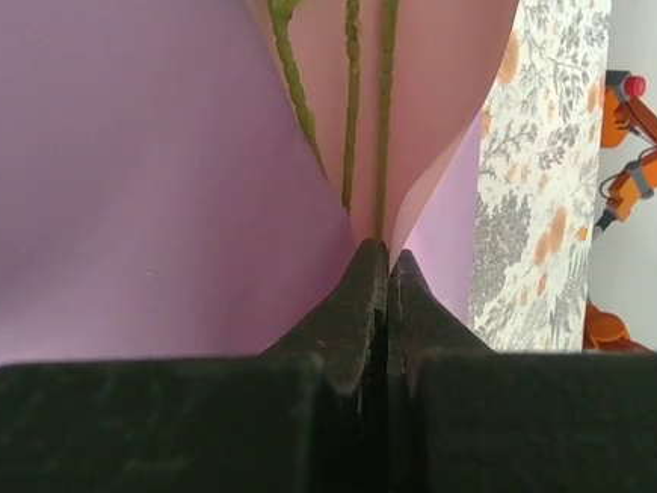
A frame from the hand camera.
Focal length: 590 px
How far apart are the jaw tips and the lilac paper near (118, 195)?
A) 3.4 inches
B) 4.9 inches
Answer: A
